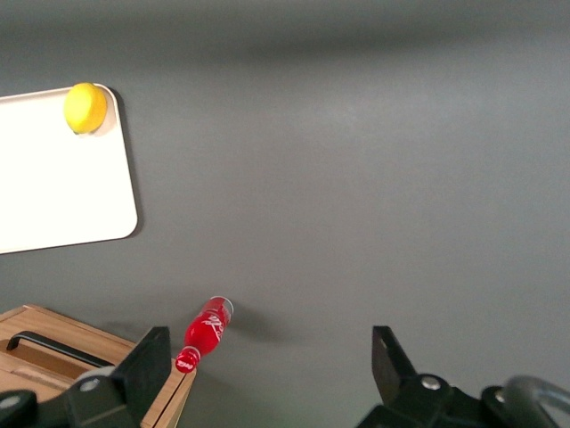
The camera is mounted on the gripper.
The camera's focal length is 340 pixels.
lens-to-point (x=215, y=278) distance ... 61.6 centimetres
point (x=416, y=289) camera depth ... 61.4 centimetres
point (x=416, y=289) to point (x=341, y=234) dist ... 16.9 centimetres
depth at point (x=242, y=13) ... 56.2 centimetres
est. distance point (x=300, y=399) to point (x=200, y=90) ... 58.6 centimetres
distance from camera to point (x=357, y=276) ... 61.3 centimetres
